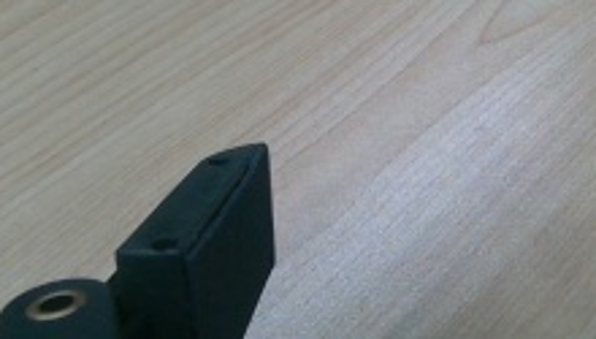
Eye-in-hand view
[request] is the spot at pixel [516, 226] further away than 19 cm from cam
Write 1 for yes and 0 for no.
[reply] 0
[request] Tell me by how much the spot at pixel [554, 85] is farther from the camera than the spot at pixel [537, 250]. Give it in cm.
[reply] approx. 2.7 cm
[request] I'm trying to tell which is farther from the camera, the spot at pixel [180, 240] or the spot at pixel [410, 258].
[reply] the spot at pixel [410, 258]
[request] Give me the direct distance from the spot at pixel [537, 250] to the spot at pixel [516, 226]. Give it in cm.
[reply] approx. 0.8 cm
